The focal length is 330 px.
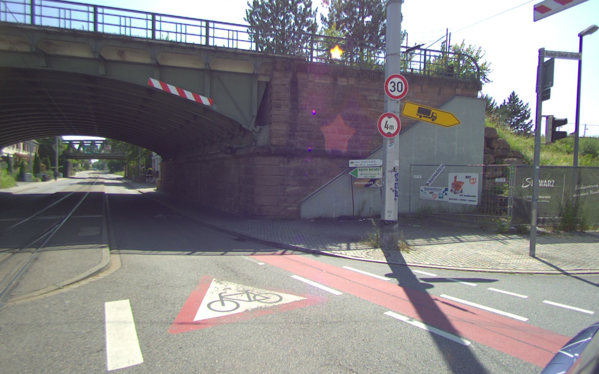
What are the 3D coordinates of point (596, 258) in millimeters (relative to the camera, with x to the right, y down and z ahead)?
(6254, 1457, 6924)

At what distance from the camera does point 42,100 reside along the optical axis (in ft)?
53.6

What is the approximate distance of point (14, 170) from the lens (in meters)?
46.4

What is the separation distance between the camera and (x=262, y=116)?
1349cm

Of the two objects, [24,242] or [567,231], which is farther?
[567,231]

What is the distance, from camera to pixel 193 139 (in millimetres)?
19404

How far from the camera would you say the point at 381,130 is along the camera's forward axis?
7875 mm

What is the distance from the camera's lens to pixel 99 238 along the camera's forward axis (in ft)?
25.1

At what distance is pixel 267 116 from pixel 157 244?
22.6 ft

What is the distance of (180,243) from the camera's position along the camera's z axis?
8184mm

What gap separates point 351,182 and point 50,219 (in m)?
10.5

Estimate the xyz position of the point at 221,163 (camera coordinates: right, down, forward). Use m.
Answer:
(-3.75, -1.10, 15.96)

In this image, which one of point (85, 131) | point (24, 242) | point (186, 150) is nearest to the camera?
point (24, 242)

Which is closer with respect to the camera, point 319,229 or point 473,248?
point 473,248

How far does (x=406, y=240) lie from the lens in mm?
8818

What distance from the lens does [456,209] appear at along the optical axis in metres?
13.7

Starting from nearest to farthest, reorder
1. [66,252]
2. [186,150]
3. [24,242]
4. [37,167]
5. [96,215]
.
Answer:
[66,252] → [24,242] → [96,215] → [186,150] → [37,167]

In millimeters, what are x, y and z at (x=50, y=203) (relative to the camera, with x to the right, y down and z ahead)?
(-12992, 813, 17430)

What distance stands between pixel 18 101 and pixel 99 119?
4912 millimetres

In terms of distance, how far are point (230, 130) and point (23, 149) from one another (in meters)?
64.4

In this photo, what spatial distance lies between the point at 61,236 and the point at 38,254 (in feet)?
6.59

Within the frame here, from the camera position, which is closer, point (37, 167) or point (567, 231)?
point (567, 231)

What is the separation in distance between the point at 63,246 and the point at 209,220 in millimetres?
5625
